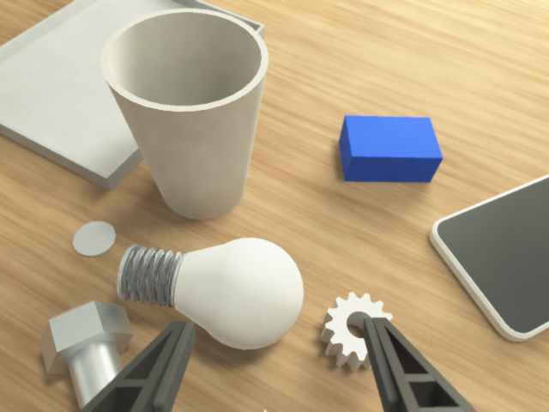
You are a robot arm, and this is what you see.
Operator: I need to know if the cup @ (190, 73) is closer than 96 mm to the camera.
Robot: Nope.
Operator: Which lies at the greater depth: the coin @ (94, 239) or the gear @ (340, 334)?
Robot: The coin.
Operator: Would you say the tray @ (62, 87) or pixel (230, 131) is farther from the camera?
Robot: The tray @ (62, 87).
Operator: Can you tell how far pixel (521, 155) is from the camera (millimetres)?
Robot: Approximately 292 mm.
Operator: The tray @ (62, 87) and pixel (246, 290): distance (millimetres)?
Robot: Approximately 215 mm.
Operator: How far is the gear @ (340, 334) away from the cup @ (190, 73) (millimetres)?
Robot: Approximately 150 mm.
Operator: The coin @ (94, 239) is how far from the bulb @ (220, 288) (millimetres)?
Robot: Approximately 96 mm.
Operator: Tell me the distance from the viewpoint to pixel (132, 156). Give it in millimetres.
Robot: Approximately 262 mm.
